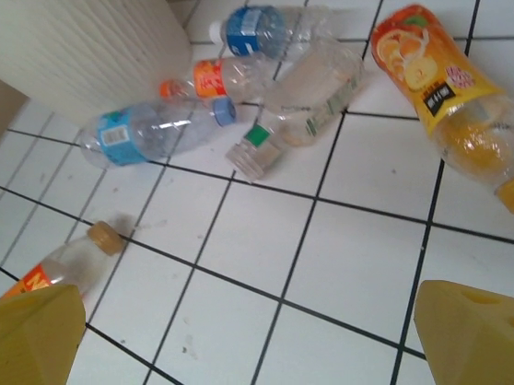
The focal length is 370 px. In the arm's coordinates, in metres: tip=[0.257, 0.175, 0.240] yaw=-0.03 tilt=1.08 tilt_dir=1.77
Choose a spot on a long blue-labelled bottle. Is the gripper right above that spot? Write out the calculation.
Long blue-labelled bottle: at (144, 132)
Where the gripper would land: (371, 364)
Gap right in the image ≈ -0.194 m
Gap up in the image ≈ 0.239 m
Image right, in the arm's axes = (cos(yaw), sin(yaw)) = (cos(-0.03), sin(-0.03)) = (1.000, -0.030)
Image up, in the arm's axes = (-sin(yaw), cos(yaw)) = (0.030, 1.000)
Move = gap right × image right + gap up × image up = -0.194 × (1.000, -0.030) + 0.239 × (0.030, 1.000) = (-0.187, 0.245) m
Goal = tip + move = (0.257, 0.175) + (-0.187, 0.245) = (0.070, 0.420) m
Length of the move = √((-0.187)² + 0.245²) = 0.308 m
Lined up (within 0.02 m)? 0.308 ≥ 0.02, so no
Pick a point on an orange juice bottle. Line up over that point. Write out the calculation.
Orange juice bottle: at (448, 95)
Where the gripper would land: (371, 364)
Gap right in the image ≈ 0.101 m
Gap up in the image ≈ 0.175 m
Image right, in the arm's axes = (cos(yaw), sin(yaw)) = (cos(-0.03), sin(-0.03)) = (1.000, -0.030)
Image up, in the arm's axes = (-sin(yaw), cos(yaw)) = (0.030, 1.000)
Move = gap right × image right + gap up × image up = 0.101 × (1.000, -0.030) + 0.175 × (0.030, 1.000) = (0.106, 0.172) m
Goal = tip + move = (0.257, 0.175) + (0.106, 0.172) = (0.363, 0.347) m
Length of the move = √(0.106² + 0.172²) = 0.202 m
Lined up before the move (within 0.02 m)? 0.202 ≥ 0.02, so no
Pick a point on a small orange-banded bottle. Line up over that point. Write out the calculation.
Small orange-banded bottle: at (214, 80)
Where the gripper would land: (371, 364)
Gap right in the image ≈ -0.108 m
Gap up in the image ≈ 0.287 m
Image right, in the arm's axes = (cos(yaw), sin(yaw)) = (cos(-0.03), sin(-0.03)) = (1.000, -0.030)
Image up, in the arm's axes = (-sin(yaw), cos(yaw)) = (0.030, 1.000)
Move = gap right × image right + gap up × image up = -0.108 × (1.000, -0.030) + 0.287 × (0.030, 1.000) = (-0.099, 0.290) m
Goal = tip + move = (0.257, 0.175) + (-0.099, 0.290) = (0.158, 0.465) m
Length of the move = √((-0.099)² + 0.290²) = 0.306 m
Lined up before the move (within 0.02 m)? 0.306 ≥ 0.02, so no
